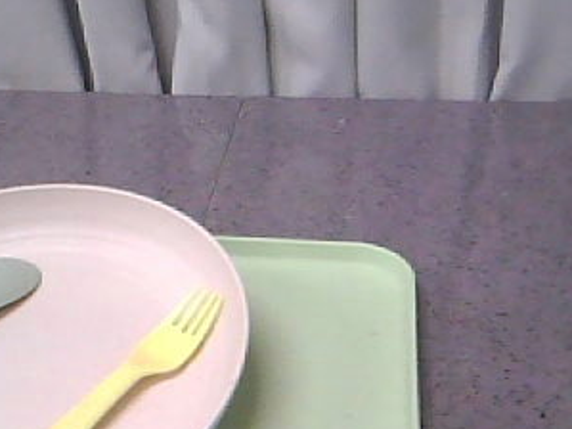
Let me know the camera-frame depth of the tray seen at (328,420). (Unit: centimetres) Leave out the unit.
42.3
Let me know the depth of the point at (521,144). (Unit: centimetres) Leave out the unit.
67.3
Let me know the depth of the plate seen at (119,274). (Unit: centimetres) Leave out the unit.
50.4
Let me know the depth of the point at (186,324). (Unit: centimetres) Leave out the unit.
47.5
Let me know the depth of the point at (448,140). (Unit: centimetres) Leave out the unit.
67.9
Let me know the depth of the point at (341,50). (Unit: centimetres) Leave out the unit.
73.4
